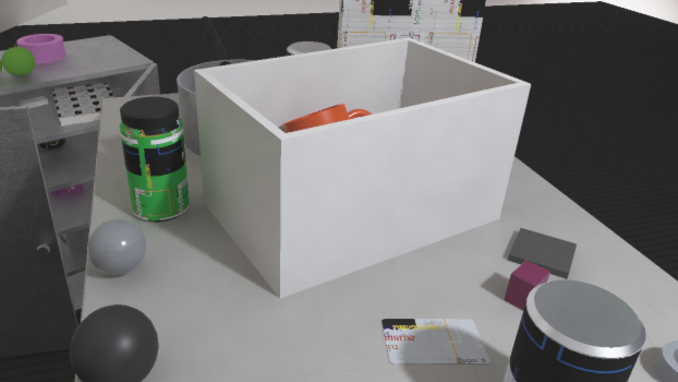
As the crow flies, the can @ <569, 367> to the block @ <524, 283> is 0.172 meters.
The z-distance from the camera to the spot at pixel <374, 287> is 0.571 meters.
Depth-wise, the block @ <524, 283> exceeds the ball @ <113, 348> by 0.139 meters.
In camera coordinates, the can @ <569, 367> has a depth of 0.375 meters.
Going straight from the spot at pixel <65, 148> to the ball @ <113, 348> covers 1.384 meters.
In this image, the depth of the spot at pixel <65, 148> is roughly 1.608 meters.
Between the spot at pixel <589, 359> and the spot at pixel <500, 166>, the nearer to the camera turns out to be the spot at pixel <589, 359>.
